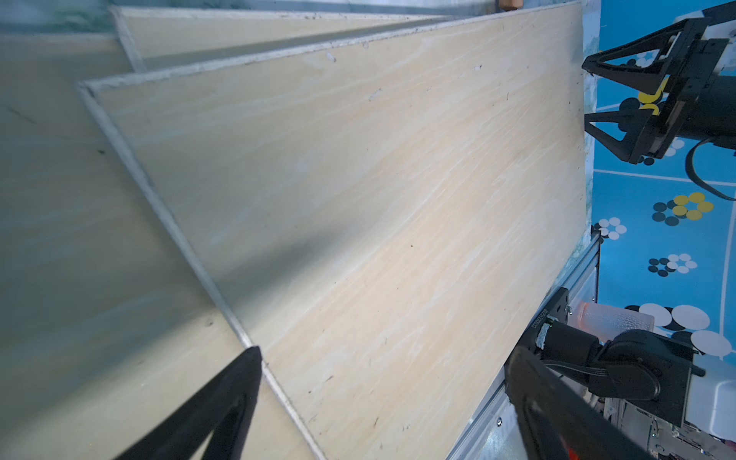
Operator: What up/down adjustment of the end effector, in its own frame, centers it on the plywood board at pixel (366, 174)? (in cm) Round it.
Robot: 4 cm up
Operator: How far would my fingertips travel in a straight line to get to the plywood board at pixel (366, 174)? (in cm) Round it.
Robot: around 9 cm
